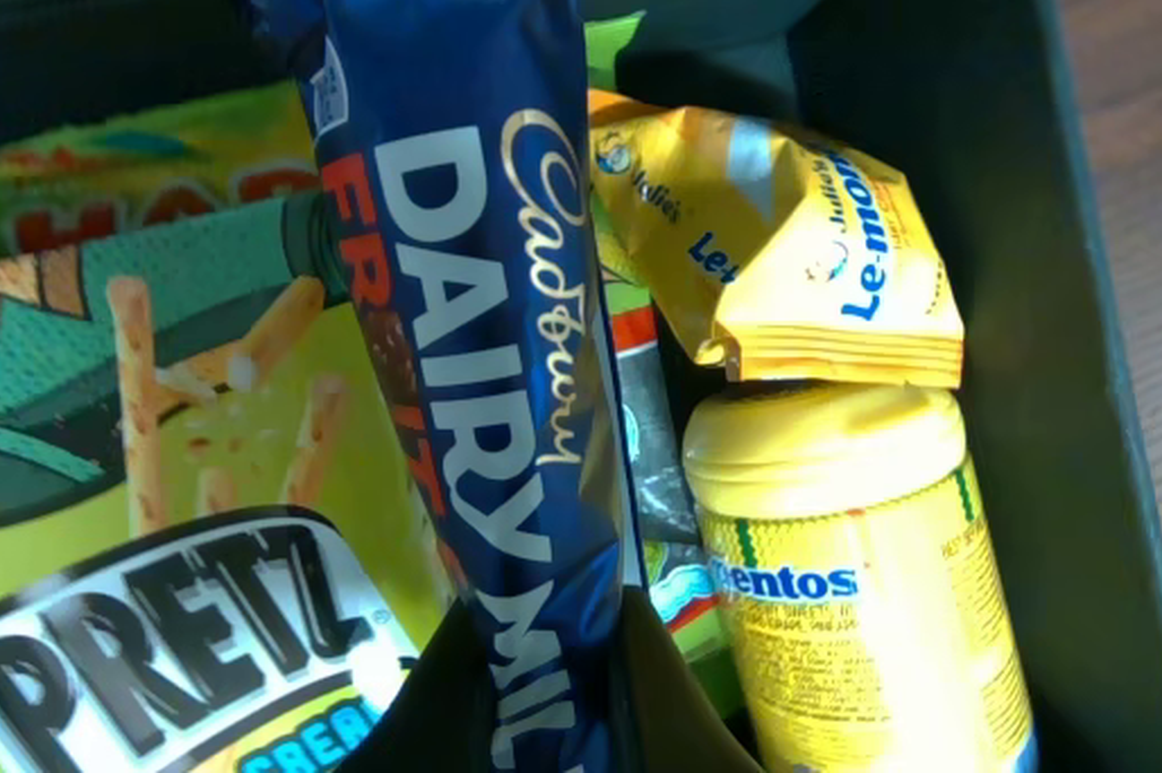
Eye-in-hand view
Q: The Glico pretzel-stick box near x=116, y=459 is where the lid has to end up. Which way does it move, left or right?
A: left
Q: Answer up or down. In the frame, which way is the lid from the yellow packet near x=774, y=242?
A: down
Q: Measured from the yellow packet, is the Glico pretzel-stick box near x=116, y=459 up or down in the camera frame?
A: down
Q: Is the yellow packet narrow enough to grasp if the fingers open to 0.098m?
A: yes
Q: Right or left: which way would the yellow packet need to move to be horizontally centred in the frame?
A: left
